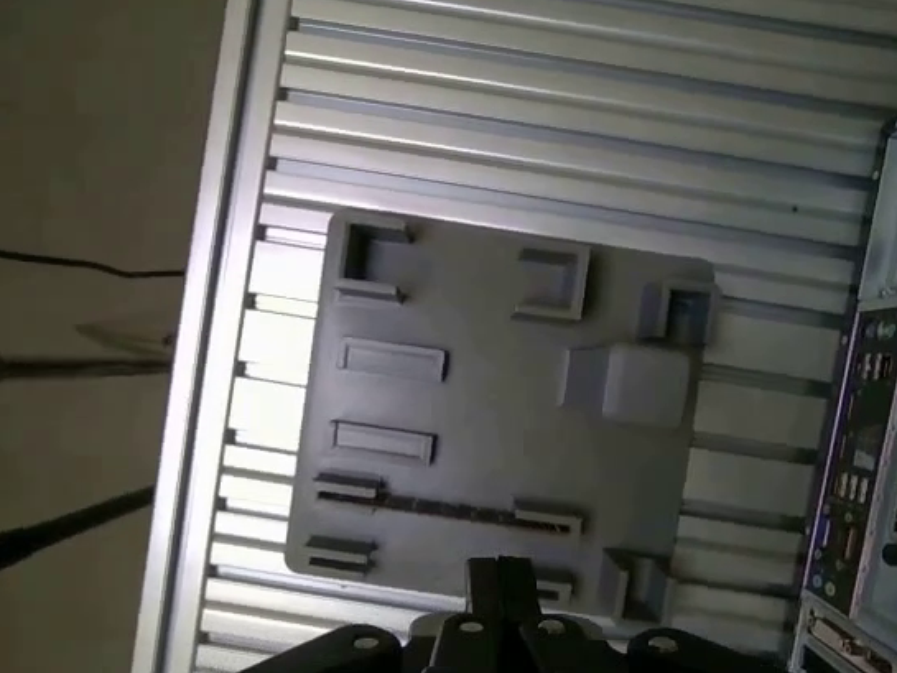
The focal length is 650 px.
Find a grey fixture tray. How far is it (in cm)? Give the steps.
Position in the image: (501, 397)
Endpoints: (309, 388), (688, 444)
Span in pixels = sqrt((688 - 309)**2 + (444 - 388)**2) = 383 px
Real span ~ 21.6 cm
Depth = focal length * real span / span in pixels = 650 * 21.6 / 383 = 36.7 cm
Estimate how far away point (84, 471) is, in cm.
117.4
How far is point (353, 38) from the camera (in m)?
0.368
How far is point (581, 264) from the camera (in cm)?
32.5
